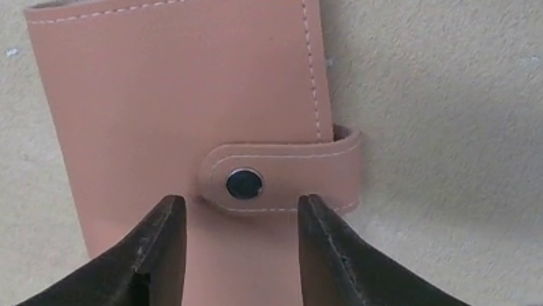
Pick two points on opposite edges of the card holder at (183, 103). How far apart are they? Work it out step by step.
Actual span ≈ 7.4 cm
Opposite edges: (73, 193), (333, 122)
Apparent span = √((333 - 73)² + (193 - 122)²) = 270 px
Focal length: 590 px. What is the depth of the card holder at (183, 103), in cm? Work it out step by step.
Distance from the camera = focal length · actual span / apparent span = 590 · 7.4 / 270 = 16.2 cm
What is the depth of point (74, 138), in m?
0.159
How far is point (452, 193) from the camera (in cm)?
17.3
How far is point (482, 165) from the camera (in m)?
0.169
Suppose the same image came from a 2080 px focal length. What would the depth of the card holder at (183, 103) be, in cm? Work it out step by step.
Distance from the camera = focal length · actual span / apparent span = 2080 · 7.4 / 270 = 57.0 cm
